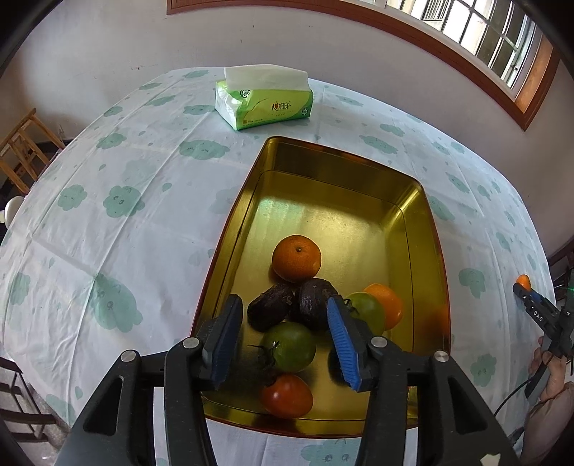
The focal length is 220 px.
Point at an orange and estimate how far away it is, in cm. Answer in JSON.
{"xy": [296, 261], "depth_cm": 16.0}
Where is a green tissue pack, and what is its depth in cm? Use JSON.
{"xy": [254, 94], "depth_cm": 25.0}
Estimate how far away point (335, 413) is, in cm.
13.0
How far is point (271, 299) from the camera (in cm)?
14.1
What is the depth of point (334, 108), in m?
0.373
